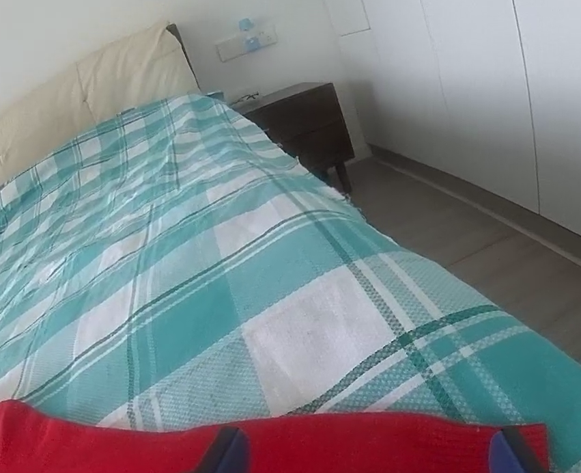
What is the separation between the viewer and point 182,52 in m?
1.528

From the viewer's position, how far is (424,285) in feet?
0.750

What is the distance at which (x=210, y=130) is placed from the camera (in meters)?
1.144

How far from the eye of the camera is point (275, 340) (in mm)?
240

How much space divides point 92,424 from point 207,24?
1748 mm

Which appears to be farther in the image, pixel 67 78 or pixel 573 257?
pixel 67 78

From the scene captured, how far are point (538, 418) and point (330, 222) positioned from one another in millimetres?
215

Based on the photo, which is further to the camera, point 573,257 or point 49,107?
point 49,107

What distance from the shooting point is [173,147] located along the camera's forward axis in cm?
109.0

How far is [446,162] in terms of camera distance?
1.352 metres

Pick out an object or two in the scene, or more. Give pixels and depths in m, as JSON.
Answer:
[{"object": "dark nightstand", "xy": [308, 124], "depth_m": 1.544}, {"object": "teal checked bedspread", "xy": [239, 292], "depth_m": 0.293}]

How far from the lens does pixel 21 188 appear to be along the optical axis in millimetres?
1274

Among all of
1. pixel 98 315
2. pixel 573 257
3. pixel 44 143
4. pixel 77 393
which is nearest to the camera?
pixel 77 393

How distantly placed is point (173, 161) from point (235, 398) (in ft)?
2.723

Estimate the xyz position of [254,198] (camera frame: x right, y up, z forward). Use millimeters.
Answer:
(-39, 40, 443)

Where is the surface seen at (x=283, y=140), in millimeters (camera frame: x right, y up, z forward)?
(-33, 359, 1546)

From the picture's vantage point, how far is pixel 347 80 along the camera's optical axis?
1.871 meters

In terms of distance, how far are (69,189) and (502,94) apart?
1285mm
